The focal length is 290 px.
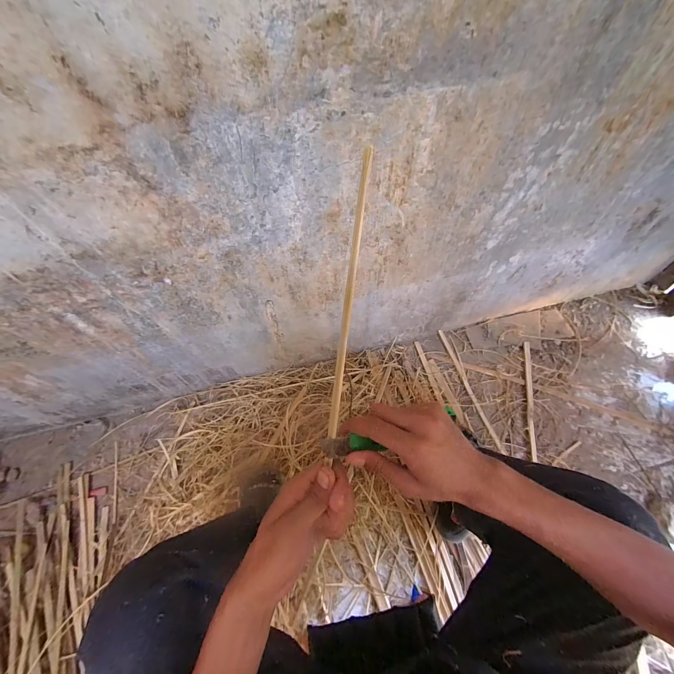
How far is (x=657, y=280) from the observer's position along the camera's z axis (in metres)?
1.13

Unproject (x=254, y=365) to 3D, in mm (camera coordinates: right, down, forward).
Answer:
(-281, 97, 979)

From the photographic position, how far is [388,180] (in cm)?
55.8

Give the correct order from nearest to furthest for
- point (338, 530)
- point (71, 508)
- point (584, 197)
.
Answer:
point (338, 530)
point (584, 197)
point (71, 508)

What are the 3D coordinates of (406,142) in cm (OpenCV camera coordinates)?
(12.3, -34.4, 50.8)

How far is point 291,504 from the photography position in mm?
270

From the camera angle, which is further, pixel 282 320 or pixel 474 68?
pixel 282 320

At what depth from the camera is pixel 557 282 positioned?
39.62 inches

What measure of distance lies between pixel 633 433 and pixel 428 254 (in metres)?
0.87

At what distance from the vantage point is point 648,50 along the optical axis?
47.6cm

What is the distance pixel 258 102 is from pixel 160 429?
3.215 feet

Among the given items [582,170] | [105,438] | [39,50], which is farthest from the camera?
[105,438]

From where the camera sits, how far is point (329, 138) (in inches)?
18.76

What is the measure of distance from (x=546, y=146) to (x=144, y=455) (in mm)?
1338

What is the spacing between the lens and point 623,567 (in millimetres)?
263

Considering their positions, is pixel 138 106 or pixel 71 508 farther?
pixel 71 508

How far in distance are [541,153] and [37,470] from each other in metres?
1.67

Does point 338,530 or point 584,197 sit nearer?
point 338,530

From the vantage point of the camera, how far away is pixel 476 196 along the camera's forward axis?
0.64 metres

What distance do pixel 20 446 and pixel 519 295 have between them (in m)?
1.82

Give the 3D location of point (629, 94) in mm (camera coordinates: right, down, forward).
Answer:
(538, -446, 528)

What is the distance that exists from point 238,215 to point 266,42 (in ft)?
0.82

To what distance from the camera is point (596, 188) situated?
2.306 ft
